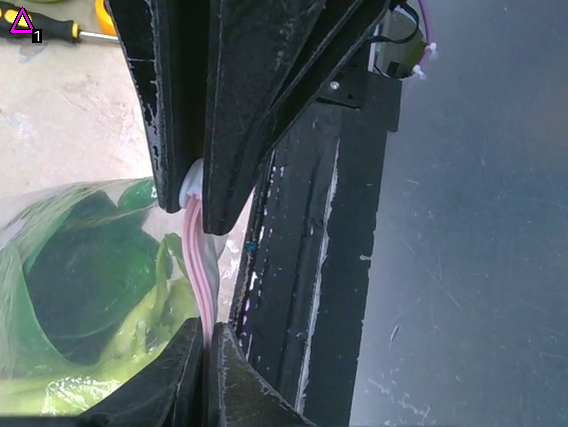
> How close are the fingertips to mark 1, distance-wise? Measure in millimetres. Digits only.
416
